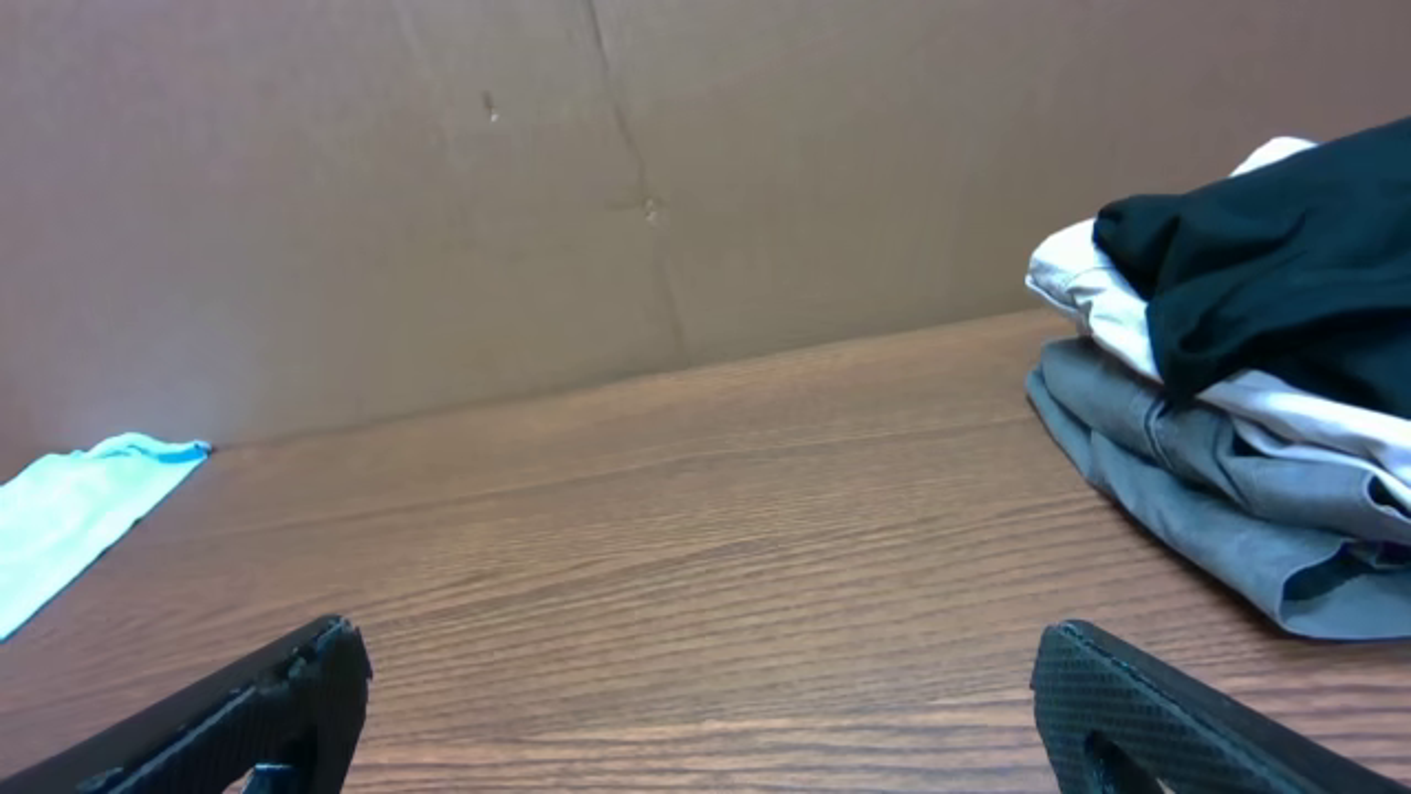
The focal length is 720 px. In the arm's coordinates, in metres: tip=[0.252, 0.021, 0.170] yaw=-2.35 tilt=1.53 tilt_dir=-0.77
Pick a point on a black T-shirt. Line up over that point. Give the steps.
Black T-shirt: pixel (1277, 243)
Going straight down, the gripper lands: below the image
Error right in the image: about 0.251 m
Error up in the image: about 0.247 m
Image right, in the arm's axes = (cos(yaw), sin(yaw)) = (cos(-2.35), sin(-2.35)) = (-0.703, -0.711)
Image up, in the arm's axes = (-sin(yaw), cos(yaw)) = (0.711, -0.703)
Move = error right * image right + error up * image up = 0.251 * (-0.703, -0.711) + 0.247 * (0.711, -0.703) = (-0.001, -0.352) m
New position = tip + move = (0.252, 0.021) + (-0.001, -0.352) = (0.251, -0.331) m
Length of the move = sqrt((-0.001)^2 + (-0.352)^2) = 0.352 m
Lined up to begin with (within 0.02 m)? 0.352 >= 0.02, so no
